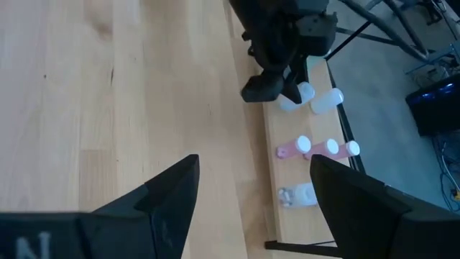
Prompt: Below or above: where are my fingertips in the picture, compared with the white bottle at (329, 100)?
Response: below

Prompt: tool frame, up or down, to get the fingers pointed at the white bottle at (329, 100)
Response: down

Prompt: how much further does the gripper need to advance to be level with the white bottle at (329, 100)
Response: around 354 mm

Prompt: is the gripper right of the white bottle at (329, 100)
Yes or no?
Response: no

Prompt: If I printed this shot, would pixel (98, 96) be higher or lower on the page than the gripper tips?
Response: higher

